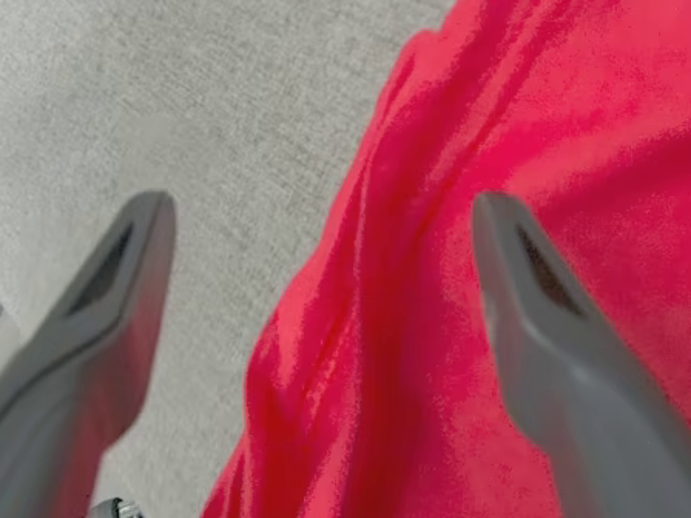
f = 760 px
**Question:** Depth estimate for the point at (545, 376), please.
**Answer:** The point at (545, 376) sits about 8 cm away.

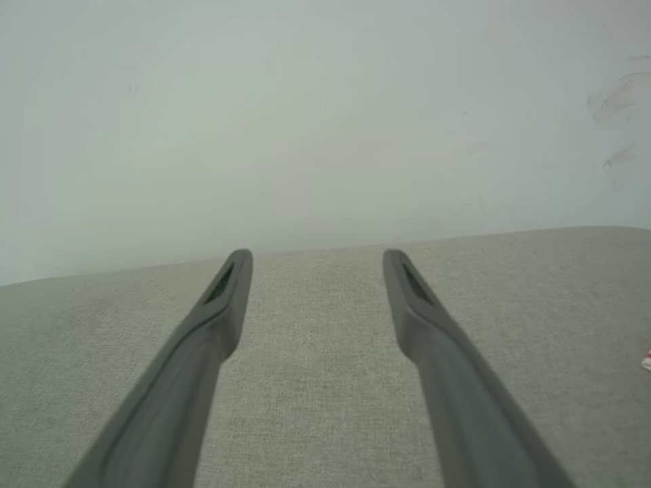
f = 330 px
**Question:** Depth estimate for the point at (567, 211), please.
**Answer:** The point at (567, 211) sits about 57 cm away.

